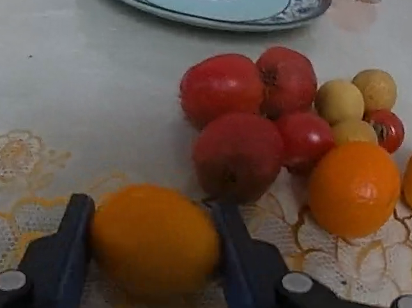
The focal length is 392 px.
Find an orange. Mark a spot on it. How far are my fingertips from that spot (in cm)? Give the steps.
Where the fingertips would meet: pixel (148, 209), depth ≈ 13.1 cm
Orange: pixel (154, 241), depth ≈ 9.6 cm
Ahead = object depth − fingertip depth = 9.6 − 13.1 = -3.5 cm
Right of the fingertips ≈ 0.2 cm
Down from the fingertips ≈ -0.1 cm
Straight-line distance = √(ahead² + right² + down²) = √((-3.5)² + 0.2² + (-0.1)²) = 3.5 cm
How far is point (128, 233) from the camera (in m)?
0.097
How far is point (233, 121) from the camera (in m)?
0.129
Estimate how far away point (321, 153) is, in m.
0.139
